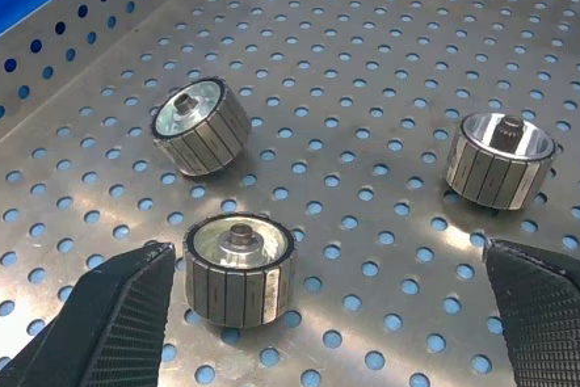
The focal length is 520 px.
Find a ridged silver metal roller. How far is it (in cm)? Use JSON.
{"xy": [201, 125], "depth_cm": 21.3}
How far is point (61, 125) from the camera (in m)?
0.263
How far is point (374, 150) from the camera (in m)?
0.249
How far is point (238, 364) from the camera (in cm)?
18.7
